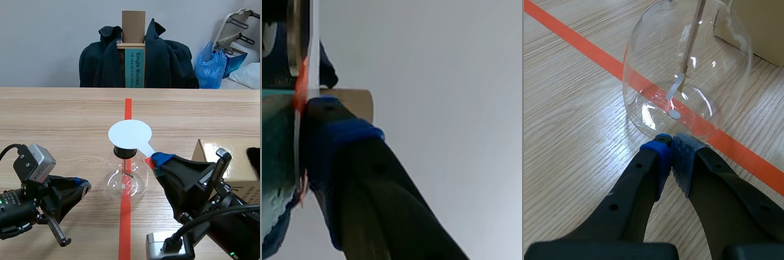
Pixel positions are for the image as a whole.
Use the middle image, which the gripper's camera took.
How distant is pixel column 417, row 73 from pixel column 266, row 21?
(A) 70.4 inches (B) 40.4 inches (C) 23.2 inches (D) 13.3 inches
(B) 40.4 inches

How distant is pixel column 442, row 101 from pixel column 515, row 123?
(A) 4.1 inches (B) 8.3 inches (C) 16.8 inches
(B) 8.3 inches

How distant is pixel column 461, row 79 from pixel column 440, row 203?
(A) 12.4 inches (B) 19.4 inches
(B) 19.4 inches

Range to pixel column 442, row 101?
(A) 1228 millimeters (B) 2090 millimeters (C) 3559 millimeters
(A) 1228 millimeters

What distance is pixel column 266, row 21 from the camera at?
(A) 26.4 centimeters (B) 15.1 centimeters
(B) 15.1 centimeters

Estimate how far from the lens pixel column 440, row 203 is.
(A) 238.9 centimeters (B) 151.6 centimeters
(B) 151.6 centimeters

